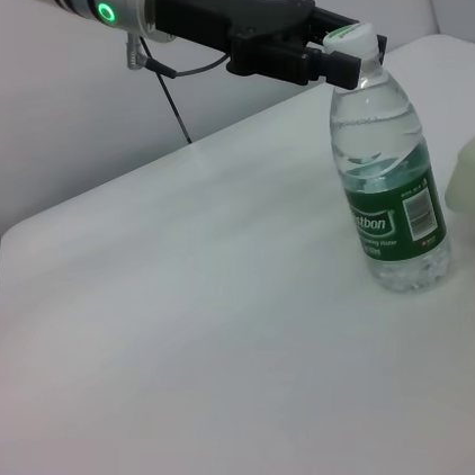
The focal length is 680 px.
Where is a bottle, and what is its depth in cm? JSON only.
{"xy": [382, 160], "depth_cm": 41.3}
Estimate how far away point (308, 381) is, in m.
0.428
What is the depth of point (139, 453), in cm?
42.4
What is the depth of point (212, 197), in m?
0.696
